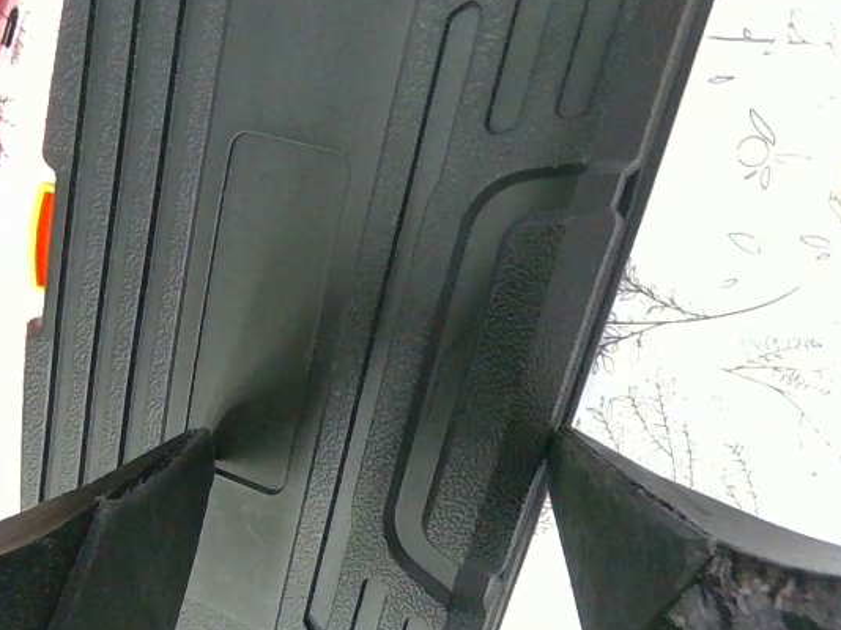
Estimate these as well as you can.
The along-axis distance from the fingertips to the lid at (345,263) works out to 17 mm.
